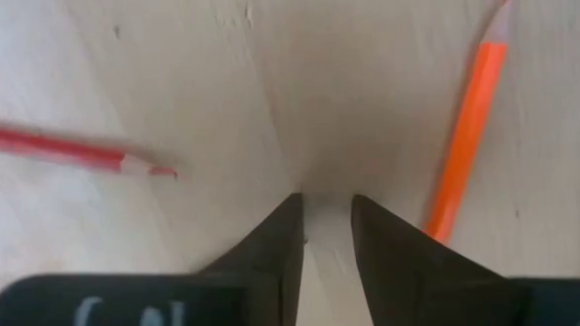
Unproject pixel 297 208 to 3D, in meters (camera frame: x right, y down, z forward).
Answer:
(0.002, 0.013, 0.094)

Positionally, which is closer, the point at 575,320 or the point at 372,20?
the point at 575,320

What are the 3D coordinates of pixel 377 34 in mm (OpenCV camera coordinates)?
(25, -37, 89)

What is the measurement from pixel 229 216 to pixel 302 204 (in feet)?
0.092

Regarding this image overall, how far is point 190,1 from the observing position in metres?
0.090

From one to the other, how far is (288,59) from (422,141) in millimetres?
48

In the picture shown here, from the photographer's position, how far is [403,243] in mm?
70

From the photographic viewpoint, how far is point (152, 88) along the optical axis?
0.098 metres

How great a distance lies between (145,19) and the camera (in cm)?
9.2

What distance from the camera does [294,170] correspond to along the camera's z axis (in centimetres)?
10.4

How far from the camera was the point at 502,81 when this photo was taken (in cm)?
9.2

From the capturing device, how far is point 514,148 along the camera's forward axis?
0.320 feet

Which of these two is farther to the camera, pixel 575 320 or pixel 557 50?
pixel 557 50

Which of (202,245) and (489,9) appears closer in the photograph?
(489,9)

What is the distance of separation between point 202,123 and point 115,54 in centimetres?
3.2

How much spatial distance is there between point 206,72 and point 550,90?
0.335ft

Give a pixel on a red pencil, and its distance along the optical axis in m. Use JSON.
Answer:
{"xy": [72, 149], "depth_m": 0.104}

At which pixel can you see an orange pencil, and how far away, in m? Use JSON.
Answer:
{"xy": [467, 133], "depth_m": 0.094}

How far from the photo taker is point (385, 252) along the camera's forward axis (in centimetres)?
7.4
